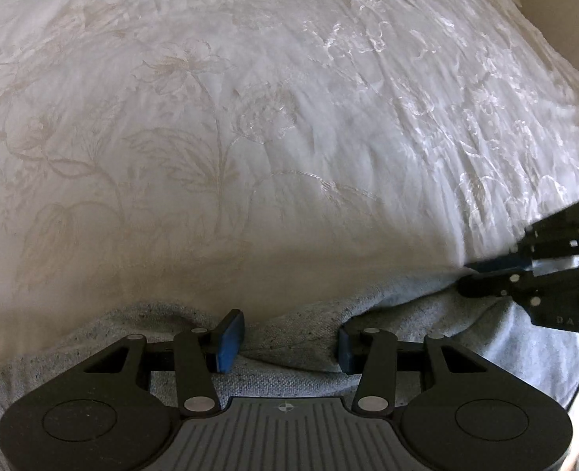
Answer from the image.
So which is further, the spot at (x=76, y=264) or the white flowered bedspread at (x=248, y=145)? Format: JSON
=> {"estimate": "white flowered bedspread at (x=248, y=145)"}
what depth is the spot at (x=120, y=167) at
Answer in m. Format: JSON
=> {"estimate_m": 0.164}
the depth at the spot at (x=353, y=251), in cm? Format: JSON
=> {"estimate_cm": 17.7}
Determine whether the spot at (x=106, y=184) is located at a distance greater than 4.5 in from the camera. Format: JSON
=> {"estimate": true}
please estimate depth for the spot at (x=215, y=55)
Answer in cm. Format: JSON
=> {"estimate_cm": 20.7}
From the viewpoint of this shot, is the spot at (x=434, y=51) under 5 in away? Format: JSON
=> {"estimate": false}
